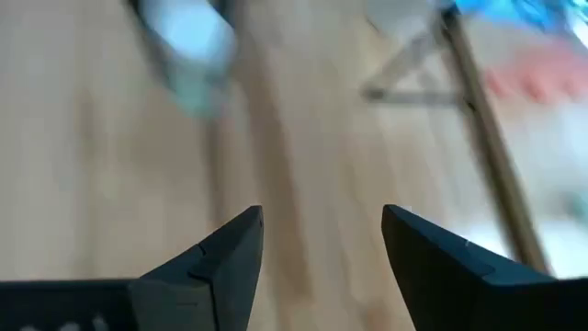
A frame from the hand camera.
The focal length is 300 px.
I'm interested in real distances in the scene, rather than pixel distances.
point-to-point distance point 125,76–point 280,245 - 21.4 cm.
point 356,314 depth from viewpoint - 29.6 cm.
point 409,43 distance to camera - 44.9 cm.
